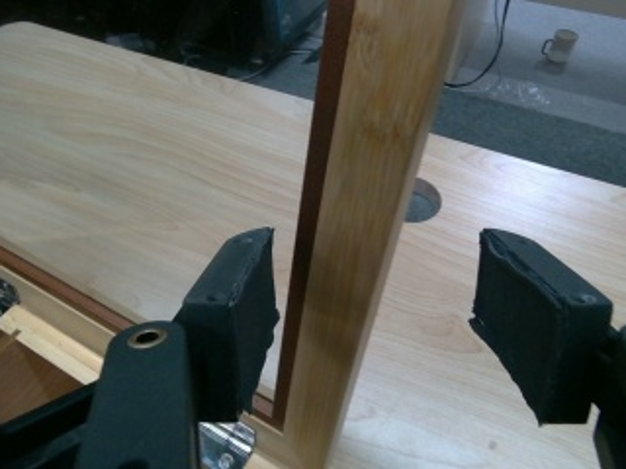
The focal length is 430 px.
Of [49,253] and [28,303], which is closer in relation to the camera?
[28,303]

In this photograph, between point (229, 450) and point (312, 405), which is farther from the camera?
point (229, 450)

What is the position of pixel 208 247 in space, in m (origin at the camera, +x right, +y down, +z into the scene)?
(-0.075, 0.009, 0.316)

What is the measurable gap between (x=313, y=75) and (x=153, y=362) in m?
1.649

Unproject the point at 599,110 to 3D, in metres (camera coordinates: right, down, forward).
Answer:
(1.009, -0.438, 1.422)

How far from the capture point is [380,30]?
0.080 meters

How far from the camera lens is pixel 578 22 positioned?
5.917ft

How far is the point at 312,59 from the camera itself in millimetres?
1664

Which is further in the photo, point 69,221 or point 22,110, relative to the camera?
point 22,110

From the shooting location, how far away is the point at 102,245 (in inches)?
12.70

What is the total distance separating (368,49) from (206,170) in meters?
0.302

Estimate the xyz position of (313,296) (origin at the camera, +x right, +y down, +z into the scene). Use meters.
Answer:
(0.001, 0.017, 0.117)

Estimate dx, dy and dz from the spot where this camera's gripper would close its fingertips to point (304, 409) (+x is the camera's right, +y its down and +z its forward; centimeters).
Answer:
(-1.9, 5.1, 2.8)

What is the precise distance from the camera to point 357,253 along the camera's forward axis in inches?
4.10

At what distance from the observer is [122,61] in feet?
1.586

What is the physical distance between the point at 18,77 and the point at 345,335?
0.518 meters

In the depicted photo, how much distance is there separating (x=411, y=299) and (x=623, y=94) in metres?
1.698

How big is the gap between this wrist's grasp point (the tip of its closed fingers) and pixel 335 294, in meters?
0.014

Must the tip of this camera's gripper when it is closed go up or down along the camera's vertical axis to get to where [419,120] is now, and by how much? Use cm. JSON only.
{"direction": "up", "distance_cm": 2.9}

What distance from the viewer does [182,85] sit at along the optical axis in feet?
1.474

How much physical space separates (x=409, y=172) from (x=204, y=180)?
0.292 m

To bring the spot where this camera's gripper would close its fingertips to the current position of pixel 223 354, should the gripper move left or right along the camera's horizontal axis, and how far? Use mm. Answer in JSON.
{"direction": "left", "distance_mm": 31}

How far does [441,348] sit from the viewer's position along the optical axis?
0.842 feet

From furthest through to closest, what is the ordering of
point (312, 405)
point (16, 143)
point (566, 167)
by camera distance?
point (566, 167)
point (16, 143)
point (312, 405)

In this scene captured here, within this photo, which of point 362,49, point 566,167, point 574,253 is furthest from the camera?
point 566,167

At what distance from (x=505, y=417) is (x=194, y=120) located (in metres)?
0.354

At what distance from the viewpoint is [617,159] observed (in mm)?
1274
